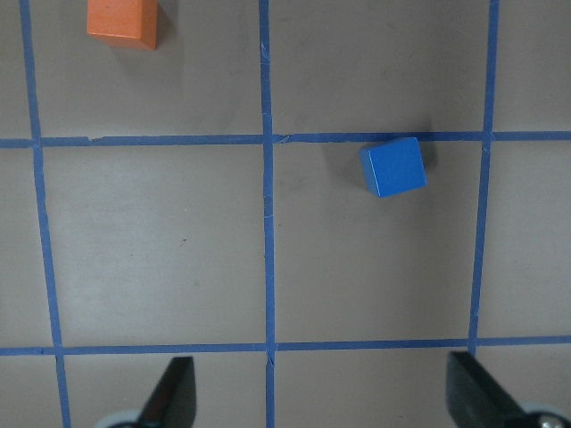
Input: Suppose you drive the end effector forward by 30 cm. Would you still come up short of the blue block at 393,168? Reply YES or NO.
Output: NO
Input: The blue block at 393,168: lateral and vertical shift needed to align the TCP?
Output: 9.1 cm to the right and 7.4 cm up should do it.
